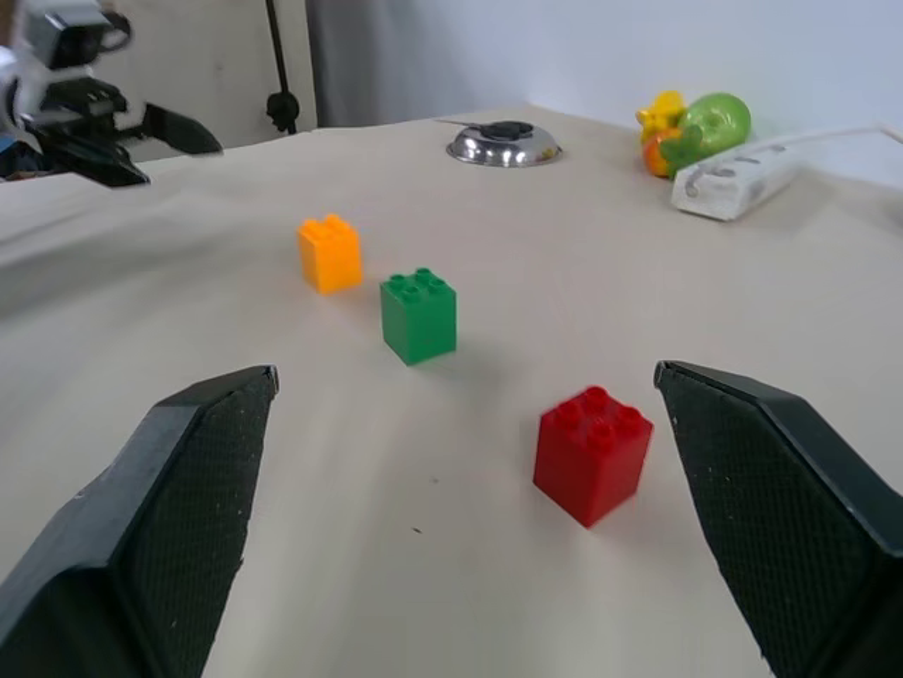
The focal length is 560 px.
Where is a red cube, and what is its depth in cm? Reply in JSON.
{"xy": [593, 455], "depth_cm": 20.5}
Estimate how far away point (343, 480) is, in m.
0.240
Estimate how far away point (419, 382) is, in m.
0.298
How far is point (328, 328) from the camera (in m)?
0.345
